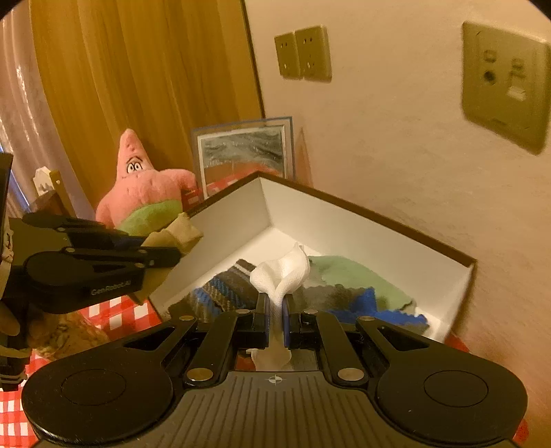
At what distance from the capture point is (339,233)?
1.110 ft

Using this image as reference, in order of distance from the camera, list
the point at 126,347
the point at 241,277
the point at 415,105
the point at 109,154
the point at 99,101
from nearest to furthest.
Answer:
the point at 126,347 → the point at 415,105 → the point at 241,277 → the point at 99,101 → the point at 109,154

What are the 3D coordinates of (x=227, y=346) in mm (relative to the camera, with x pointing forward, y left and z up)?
(70, 14, -31)

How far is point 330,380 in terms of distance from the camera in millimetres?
55

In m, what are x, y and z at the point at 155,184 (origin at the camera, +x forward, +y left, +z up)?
(0.467, 0.238, 0.107)

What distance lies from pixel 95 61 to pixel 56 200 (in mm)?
314

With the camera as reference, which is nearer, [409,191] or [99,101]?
[409,191]

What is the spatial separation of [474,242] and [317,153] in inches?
12.69

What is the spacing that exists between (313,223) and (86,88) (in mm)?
567

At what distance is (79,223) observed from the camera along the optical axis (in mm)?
177

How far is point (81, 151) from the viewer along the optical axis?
45.6cm

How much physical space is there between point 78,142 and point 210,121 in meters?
0.336

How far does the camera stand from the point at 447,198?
0.224m

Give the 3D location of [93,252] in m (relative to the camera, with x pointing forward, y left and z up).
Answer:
(0.141, 0.122, -0.009)

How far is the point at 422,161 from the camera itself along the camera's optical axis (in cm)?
23.7

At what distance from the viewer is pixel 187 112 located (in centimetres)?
52.7

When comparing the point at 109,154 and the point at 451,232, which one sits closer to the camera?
the point at 451,232

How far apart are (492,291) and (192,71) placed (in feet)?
2.177

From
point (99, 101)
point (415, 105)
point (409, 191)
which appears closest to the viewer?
point (415, 105)

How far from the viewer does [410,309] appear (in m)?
0.287

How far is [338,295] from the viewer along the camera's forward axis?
0.870 ft

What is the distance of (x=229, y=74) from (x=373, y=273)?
53.1 cm
